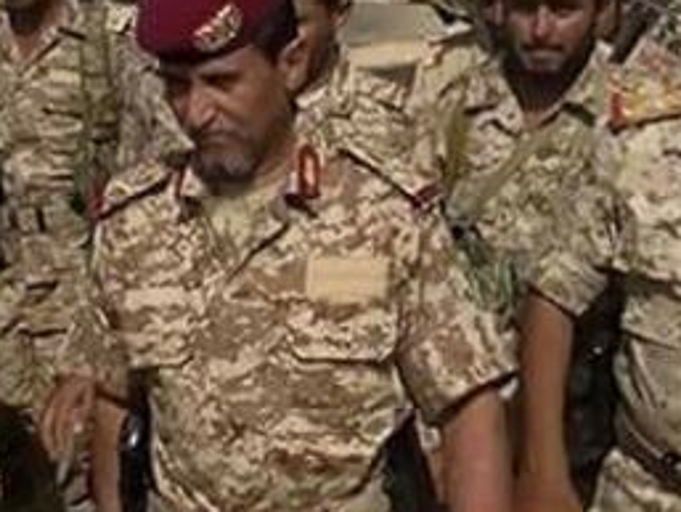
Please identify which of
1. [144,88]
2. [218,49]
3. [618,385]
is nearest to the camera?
[218,49]

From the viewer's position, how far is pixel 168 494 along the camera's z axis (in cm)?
346

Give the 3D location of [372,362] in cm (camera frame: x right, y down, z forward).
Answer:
(5, 18, 337)

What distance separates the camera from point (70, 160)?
6.48 meters

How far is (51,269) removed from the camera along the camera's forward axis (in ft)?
21.3

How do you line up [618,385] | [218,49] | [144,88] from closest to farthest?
1. [218,49]
2. [618,385]
3. [144,88]

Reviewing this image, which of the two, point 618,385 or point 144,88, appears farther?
point 144,88

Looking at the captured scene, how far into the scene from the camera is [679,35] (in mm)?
10391

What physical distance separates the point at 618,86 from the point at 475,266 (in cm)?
93

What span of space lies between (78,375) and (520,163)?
1221mm

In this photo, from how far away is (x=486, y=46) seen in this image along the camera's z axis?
6.43 meters

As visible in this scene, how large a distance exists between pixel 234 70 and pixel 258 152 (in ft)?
0.54

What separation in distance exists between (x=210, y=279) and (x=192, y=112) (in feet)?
0.97

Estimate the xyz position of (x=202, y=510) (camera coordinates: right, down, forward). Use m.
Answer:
(-0.23, 0.43, 3.40)

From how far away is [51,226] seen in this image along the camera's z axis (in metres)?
6.51

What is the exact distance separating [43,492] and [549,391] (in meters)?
3.59

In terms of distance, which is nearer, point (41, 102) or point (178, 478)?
point (178, 478)

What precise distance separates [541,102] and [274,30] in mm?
1904

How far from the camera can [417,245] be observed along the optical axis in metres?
3.42

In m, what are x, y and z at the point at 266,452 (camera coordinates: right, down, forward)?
(-0.12, 0.32, 3.34)

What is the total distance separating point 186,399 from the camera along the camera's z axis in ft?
11.1

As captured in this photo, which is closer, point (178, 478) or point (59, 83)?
point (178, 478)

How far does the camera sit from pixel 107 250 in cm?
350
